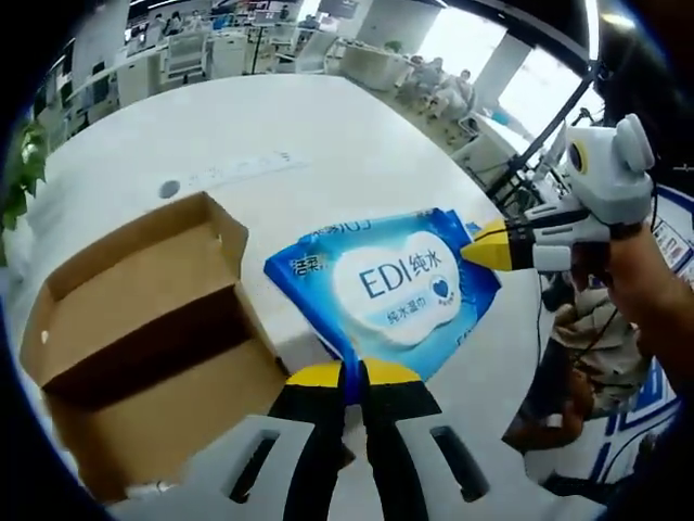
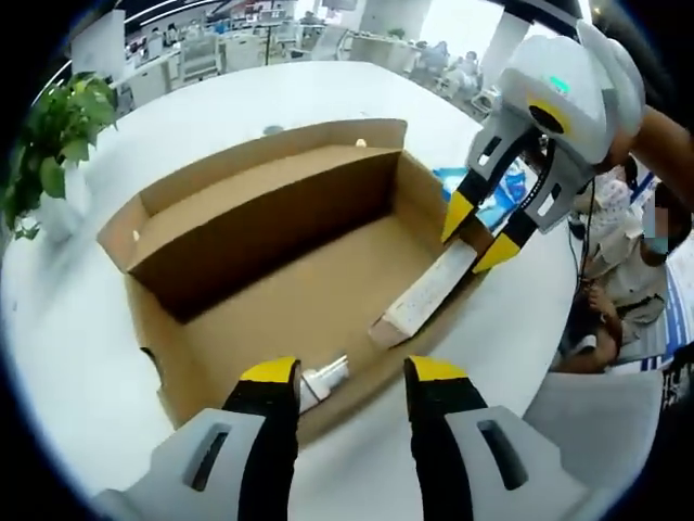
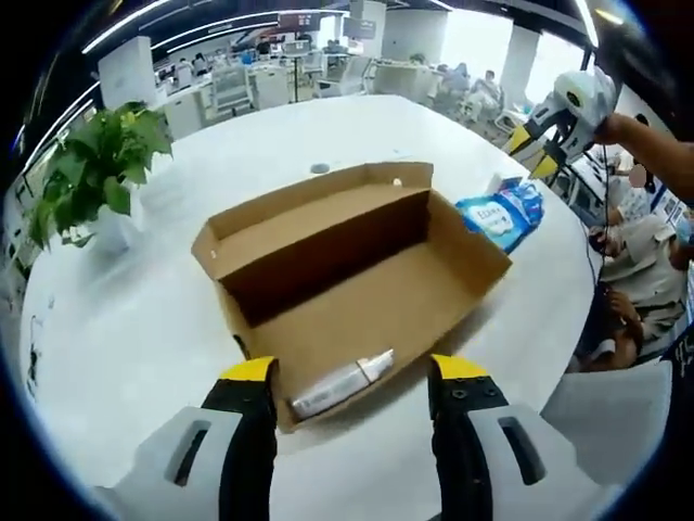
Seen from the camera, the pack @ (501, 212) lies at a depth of 14.8in.
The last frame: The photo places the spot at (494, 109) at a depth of 96.6in.
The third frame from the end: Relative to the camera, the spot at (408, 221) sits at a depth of 6.7in.
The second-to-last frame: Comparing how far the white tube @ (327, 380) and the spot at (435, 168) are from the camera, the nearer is the white tube @ (327, 380).
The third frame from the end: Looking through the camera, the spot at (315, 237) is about 5.0in away.
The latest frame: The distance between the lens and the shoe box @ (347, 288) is 11.7in.
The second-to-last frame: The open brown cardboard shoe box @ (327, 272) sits 9.3in from the camera.
